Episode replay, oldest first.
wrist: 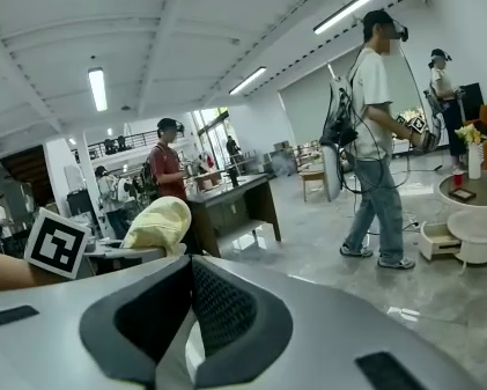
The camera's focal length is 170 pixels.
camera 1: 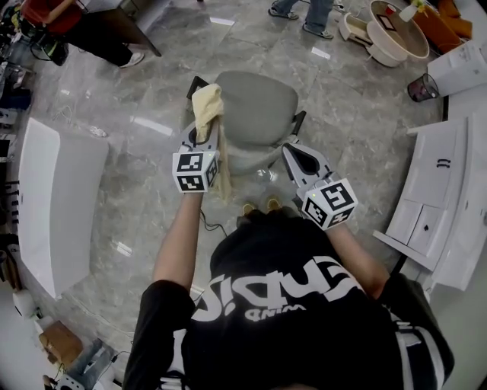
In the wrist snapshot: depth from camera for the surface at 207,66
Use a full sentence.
In camera coordinates, the surface at 207,66 has a depth of 9.0 ft.
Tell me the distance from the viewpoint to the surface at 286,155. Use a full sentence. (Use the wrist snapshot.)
The camera depth at the surface at 286,155 is 15.6 ft.
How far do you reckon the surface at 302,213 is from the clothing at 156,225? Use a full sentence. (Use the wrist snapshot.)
The Euclidean distance from the surface at 302,213 to the clothing at 156,225 measures 7.8 ft.
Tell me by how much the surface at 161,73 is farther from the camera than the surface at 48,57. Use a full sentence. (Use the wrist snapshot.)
From the viewpoint, the surface at 161,73 is farther than the surface at 48,57 by approximately 5.1 ft.
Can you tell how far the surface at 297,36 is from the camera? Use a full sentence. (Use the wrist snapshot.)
The picture puts the surface at 297,36 at a depth of 8.5 ft.
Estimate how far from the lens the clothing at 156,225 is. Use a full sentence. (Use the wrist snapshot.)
The z-distance from the camera to the clothing at 156,225 is 0.8 ft.
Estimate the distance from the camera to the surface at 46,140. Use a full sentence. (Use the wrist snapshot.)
The camera is separated from the surface at 46,140 by 6.8 ft.
